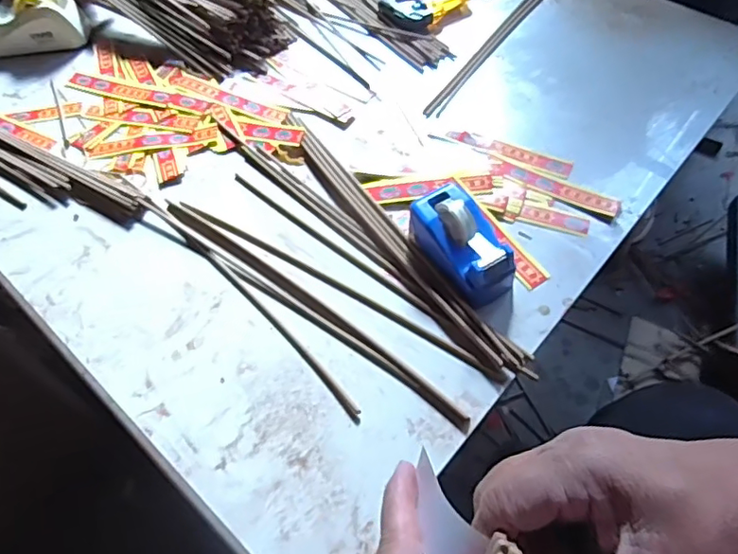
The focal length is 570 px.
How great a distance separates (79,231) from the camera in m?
0.560

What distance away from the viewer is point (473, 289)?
1.532ft

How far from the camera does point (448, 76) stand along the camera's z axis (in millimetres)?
652

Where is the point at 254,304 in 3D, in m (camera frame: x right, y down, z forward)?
(-0.100, 0.023, 0.502)

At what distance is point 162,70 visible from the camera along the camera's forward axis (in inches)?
26.52

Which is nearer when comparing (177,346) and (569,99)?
(177,346)

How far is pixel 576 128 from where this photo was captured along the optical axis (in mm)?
600

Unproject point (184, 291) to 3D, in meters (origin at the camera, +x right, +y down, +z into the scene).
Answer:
(-0.163, 0.012, 0.514)

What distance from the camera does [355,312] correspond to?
19.44 inches

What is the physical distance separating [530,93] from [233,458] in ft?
1.596

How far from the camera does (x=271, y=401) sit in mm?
456

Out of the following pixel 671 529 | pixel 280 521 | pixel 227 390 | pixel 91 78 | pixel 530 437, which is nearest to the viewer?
pixel 671 529

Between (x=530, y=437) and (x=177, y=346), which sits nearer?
(x=177, y=346)

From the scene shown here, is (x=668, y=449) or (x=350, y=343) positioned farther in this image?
(x=350, y=343)

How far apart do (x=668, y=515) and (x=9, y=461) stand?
0.752m

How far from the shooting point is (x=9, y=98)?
67.2cm

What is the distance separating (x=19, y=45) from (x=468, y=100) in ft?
1.833

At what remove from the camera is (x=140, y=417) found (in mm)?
455

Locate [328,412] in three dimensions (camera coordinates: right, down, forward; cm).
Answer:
(-3.1, 10.4, 44.9)

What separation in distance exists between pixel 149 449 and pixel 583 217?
0.421 meters

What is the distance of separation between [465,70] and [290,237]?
301 mm

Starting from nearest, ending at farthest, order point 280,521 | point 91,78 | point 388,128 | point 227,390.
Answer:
point 280,521, point 227,390, point 388,128, point 91,78

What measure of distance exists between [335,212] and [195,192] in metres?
0.148
